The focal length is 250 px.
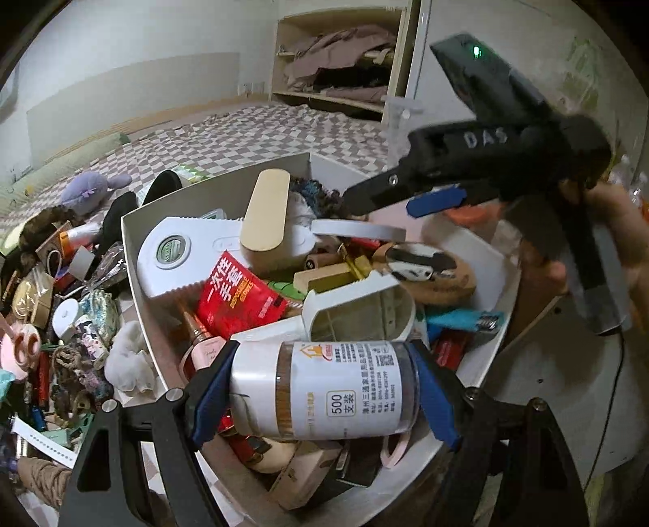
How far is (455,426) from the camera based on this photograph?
0.061 metres

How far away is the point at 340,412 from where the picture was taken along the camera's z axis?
0.090m

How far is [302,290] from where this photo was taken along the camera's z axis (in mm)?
176

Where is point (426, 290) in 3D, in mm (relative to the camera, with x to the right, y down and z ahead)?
(77, 10, 171)

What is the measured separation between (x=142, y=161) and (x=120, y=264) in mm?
593

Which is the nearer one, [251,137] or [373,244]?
[373,244]

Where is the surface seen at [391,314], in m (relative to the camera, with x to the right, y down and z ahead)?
(0.040, 0.021, 0.139)

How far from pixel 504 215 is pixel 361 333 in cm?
11.7

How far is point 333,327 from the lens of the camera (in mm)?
131

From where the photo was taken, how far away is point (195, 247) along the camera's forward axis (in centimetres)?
18.6

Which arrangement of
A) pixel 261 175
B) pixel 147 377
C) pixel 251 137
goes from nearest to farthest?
pixel 147 377
pixel 261 175
pixel 251 137

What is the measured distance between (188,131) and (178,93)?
1.235 ft

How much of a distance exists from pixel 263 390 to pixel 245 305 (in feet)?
0.248

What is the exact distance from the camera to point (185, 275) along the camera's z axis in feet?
0.559

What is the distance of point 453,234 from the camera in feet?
0.708

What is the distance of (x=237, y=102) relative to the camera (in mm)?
1099

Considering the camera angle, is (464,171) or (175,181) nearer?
(464,171)
